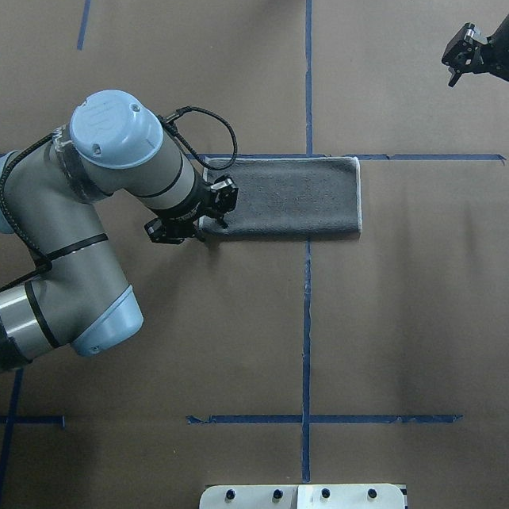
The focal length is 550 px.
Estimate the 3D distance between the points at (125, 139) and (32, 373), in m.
0.44
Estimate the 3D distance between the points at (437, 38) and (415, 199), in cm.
31.3
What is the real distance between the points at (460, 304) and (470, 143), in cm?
26.7
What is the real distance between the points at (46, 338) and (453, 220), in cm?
58.3
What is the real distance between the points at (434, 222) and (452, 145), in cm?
14.0
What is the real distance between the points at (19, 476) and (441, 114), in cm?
81.3
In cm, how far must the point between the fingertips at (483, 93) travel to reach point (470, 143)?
15.5
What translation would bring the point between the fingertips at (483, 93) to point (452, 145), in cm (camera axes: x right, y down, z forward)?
-0.7, 5.1, 14.7
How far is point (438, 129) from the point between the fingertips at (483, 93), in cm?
16.7
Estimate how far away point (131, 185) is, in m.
0.59
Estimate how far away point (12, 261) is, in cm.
82.8
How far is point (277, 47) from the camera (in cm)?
97.7
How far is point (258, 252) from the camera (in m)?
0.84
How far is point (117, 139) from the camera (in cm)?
51.8
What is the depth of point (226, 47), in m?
0.97
